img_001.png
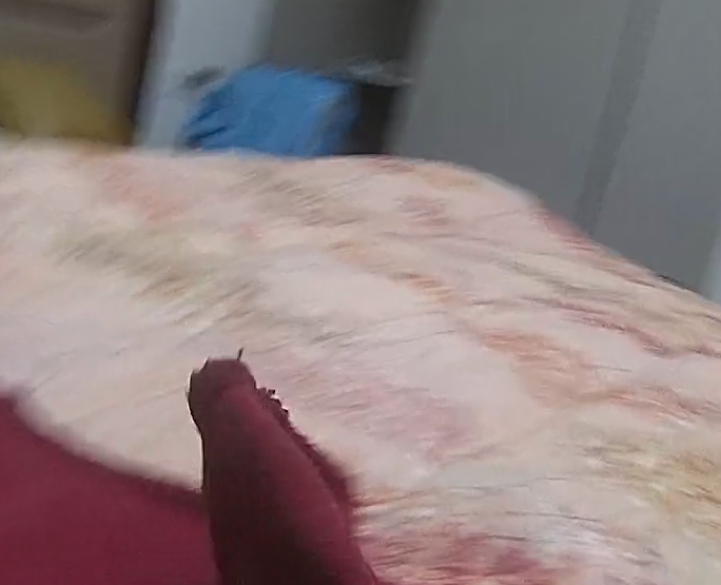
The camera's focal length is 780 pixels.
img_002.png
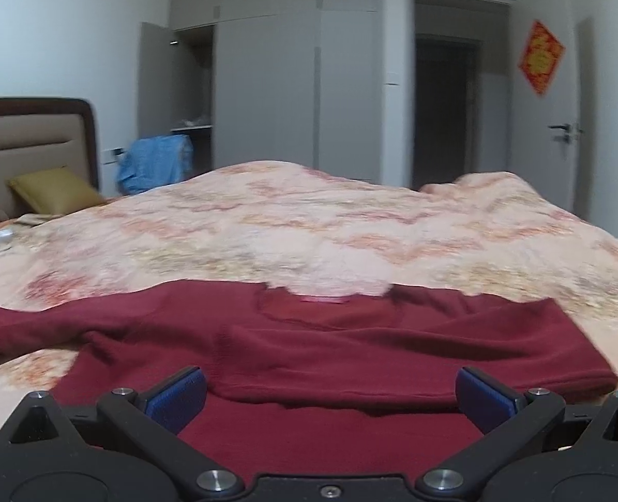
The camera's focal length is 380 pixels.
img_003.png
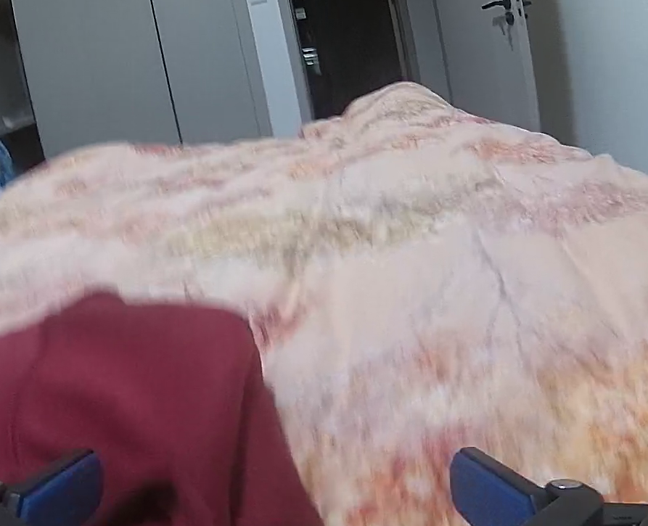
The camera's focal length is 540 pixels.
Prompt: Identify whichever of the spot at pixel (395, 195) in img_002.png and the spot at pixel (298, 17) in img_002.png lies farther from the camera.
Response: spot at pixel (298, 17) in img_002.png

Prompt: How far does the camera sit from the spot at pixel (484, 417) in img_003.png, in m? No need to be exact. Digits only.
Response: 0.22

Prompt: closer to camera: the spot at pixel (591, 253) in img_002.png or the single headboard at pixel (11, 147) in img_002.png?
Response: spot at pixel (591, 253) in img_002.png

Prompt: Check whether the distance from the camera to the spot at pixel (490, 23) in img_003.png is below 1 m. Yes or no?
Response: No.

